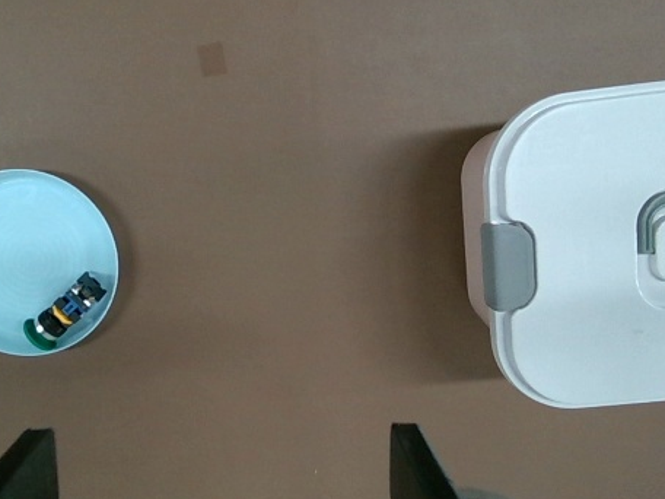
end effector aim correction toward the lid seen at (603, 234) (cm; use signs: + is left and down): [-25.6, -3.2]
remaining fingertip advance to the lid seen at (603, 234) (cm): 24.6
